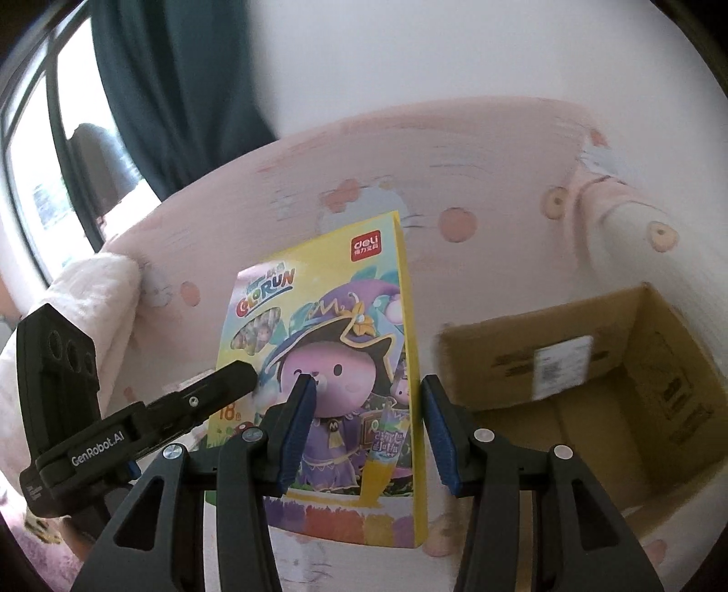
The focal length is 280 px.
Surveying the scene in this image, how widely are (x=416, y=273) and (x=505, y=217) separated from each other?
196 millimetres

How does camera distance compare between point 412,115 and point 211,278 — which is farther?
point 211,278

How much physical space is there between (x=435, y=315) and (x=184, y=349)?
0.679 meters

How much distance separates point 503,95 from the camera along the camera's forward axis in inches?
13.49

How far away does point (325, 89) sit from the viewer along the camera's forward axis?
16.98 inches

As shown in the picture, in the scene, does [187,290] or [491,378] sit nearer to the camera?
[491,378]

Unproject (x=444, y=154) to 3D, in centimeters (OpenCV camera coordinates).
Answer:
(13.5, -26.3, 42.2)

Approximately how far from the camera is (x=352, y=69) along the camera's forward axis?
0.405 metres

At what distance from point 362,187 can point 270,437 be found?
1.558 ft

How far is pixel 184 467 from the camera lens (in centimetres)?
5.6

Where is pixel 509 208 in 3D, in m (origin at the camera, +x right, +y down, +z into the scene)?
(0.253, -0.173, 0.428)

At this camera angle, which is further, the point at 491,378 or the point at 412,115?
the point at 412,115

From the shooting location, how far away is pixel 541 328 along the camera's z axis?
0.254 m

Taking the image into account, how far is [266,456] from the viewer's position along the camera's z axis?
2.64 inches

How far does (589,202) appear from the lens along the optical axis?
1.134ft

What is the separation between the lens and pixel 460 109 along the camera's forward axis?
1.238 ft

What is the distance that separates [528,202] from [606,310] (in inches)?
10.10
